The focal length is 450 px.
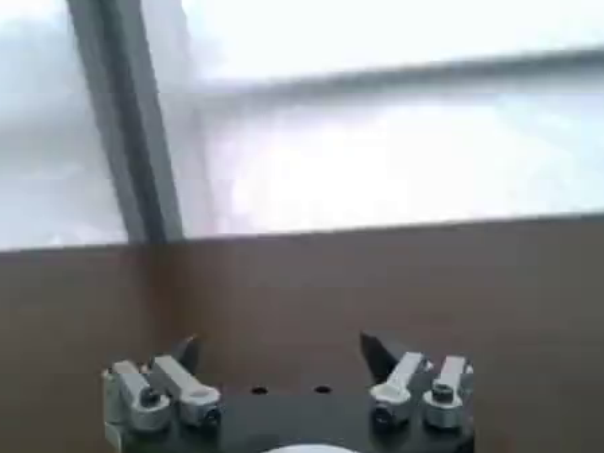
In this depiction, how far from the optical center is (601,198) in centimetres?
74.5

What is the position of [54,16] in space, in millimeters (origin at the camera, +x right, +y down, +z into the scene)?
(-385, -325, 668)

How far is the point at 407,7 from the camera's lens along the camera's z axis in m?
0.679

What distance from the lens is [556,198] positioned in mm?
747

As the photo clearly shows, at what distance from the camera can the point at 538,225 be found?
28.98 inches

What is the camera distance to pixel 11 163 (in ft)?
2.410

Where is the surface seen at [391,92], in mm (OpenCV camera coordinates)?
(136, -206, 710)

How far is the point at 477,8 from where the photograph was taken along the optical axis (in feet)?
2.228

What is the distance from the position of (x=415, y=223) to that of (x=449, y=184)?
8.1 centimetres

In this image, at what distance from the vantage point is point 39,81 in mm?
697

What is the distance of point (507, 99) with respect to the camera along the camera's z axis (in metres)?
0.711

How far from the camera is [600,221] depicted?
2.437ft

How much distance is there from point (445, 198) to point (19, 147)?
72.2 centimetres

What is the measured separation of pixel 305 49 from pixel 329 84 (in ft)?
0.211

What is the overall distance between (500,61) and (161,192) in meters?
0.566

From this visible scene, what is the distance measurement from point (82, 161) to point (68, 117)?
0.073 m

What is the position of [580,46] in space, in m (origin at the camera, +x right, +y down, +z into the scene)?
(0.403, -0.261, 0.691)

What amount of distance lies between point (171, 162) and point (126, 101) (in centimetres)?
11.8
